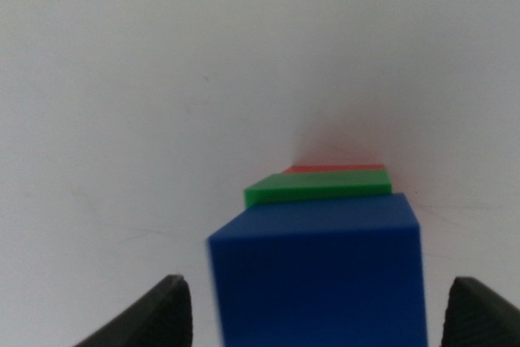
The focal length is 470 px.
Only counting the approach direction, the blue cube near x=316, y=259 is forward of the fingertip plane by 1.2 cm.
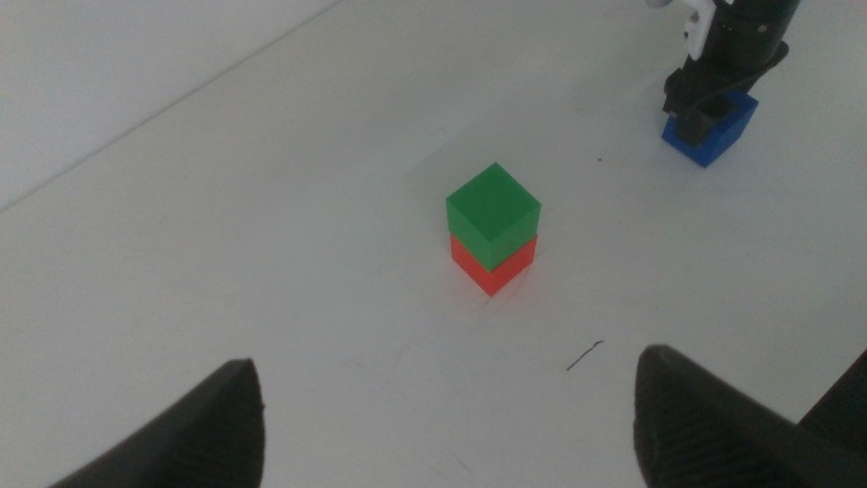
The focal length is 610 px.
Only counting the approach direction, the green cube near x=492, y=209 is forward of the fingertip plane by 30.5 cm.
